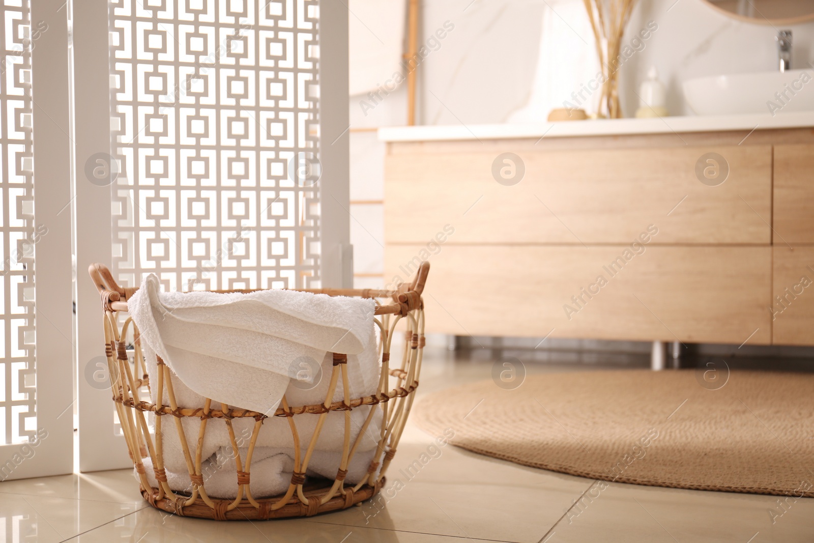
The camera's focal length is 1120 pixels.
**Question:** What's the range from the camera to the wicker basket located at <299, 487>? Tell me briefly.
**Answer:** The camera sees the wicker basket located at <299, 487> at a depth of 1.68 meters.

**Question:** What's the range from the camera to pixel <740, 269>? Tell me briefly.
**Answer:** The camera sees pixel <740, 269> at a depth of 2.91 meters.

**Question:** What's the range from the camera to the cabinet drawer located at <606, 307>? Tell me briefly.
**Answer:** The camera sees the cabinet drawer located at <606, 307> at a depth of 3.04 meters.

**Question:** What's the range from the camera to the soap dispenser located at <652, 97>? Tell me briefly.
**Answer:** The camera sees the soap dispenser located at <652, 97> at a depth of 3.39 meters.

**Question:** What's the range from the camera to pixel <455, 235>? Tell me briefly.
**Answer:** The camera sees pixel <455, 235> at a depth of 3.18 meters.

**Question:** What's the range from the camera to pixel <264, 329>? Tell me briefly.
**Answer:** The camera sees pixel <264, 329> at a depth of 1.64 meters.

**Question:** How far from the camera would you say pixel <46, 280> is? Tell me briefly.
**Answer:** From where the picture was taken, pixel <46, 280> is about 2.00 meters away.

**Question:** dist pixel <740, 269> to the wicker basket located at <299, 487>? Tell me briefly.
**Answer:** Measured in 3D, the distance from pixel <740, 269> to the wicker basket located at <299, 487> is 1.63 meters.

